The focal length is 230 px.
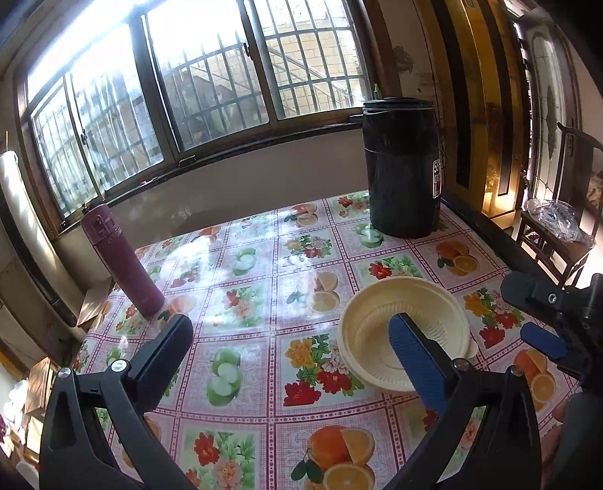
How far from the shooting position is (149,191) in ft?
3.741

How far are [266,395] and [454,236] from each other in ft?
1.343

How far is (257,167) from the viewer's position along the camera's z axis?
3.693ft

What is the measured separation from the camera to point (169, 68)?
0.953 meters

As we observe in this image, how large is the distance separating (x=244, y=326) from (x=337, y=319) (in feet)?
0.432

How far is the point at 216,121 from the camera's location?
3.939 ft

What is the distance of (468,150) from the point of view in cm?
91.4

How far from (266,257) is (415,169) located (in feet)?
1.031

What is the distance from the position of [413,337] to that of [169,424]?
11.78 inches

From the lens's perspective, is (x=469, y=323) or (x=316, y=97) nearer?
(x=469, y=323)

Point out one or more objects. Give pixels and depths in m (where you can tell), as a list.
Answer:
- fruit-patterned tablecloth (245, 302): 0.362 m
- maroon flask (121, 260): 0.322 m
- plastic bag (558, 222)
- tall black appliance (403, 166): 0.326 m

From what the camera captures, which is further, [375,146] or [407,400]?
[375,146]

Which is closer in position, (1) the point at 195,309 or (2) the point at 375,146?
(2) the point at 375,146

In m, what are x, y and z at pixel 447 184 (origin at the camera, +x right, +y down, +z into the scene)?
(1.005, -0.397, 1.198)

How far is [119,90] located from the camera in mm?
896

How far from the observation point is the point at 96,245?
285 millimetres

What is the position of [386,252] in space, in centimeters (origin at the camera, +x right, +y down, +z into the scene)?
(16.6, 1.0, 37.6)

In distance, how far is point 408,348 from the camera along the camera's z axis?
0.278 feet
